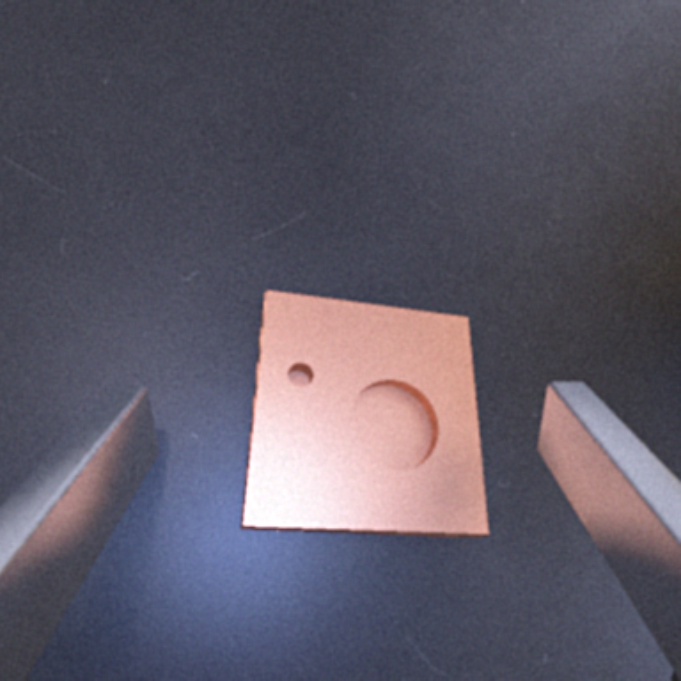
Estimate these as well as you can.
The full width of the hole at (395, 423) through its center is 3 cm.
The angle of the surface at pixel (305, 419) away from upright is 90 deg.
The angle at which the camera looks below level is 62 deg.
